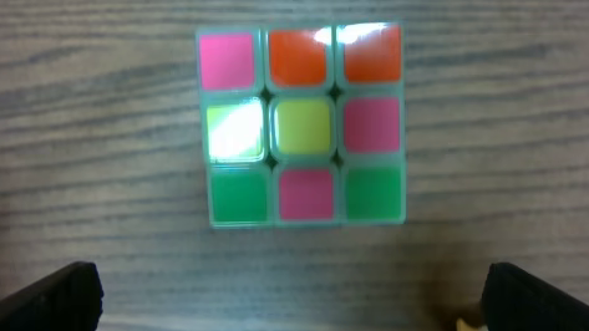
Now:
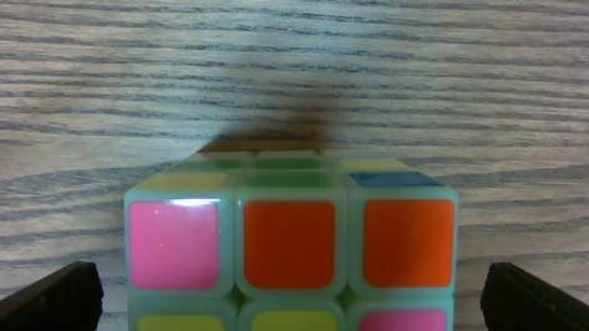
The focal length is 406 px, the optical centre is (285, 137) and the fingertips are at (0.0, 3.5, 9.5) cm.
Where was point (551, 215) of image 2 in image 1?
[506, 87]
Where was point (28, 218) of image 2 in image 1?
[113, 103]
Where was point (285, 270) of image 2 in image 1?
[296, 74]
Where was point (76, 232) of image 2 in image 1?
[149, 112]
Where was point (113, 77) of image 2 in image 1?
out of view
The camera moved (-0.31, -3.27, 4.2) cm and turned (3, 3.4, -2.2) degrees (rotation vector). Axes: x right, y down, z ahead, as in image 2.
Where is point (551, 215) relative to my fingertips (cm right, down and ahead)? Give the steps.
In image 1: (506, 87)
Lens distortion: small
Without the rotation = (506, 87) rotated by (-3, -3.4, 2.2) degrees = (476, 117)
Disparity in y = 117 - 215 = -98 px
Pixels from centre = 117 - 137 = -20 px
Depth = (focal length * move down - pixels from centre * move ahead) / disparity = (406 * (-3.27) - (-20) * 4.2) / (-98) = (-1327.62 - (-84)) / (-98) = -1243.62 / (-98) = 12.7 cm
Right of the camera = (x - centre x) * depth / focal length = (551 - 285) * 12.7 / 406 = 8.3 cm
Down from the camera = (y - centre y) * depth / focal length = (215 - 137) * 12.7 / 406 = 2.4 cm
Offset = (right, down, depth) - fingertips = (8.3, 2.4, 12.7) - (0.0, 3.5, 9.5) = (8.3, -1.1, 3.2) cm
Between the fingers? no
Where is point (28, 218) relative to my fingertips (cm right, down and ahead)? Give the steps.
In image 1: (113, 103)
Lens distortion: small
Without the rotation = (113, 103) rotated by (-3, -3.4, 2.2) degrees = (86, 116)
Disparity in y = 116 - 218 = -102 px
Pixels from centre = 116 - 137 = -21 px
Depth = (focal length * move down - pixels from centre * move ahead) / disparity = (406 * (-3.27) - (-21) * 4.2) / (-102) = (-1327.62 - (-88.2)) / (-102) = -1239.42 / (-102) = 12.2 cm
Right of the camera = (x - centre x) * depth / focal length = (28 - 285) * 12.2 / 406 = -7.7 cm
Down from the camera = (y - centre y) * depth / focal length = (218 - 137) * 12.2 / 406 = 2.4 cm
Offset = (right, down, depth) - fingertips = (-7.7, 2.4, 12.2) - (0.0, 3.5, 9.5) = (-7.7, -1.1, 2.7) cm
Between the fingers? no
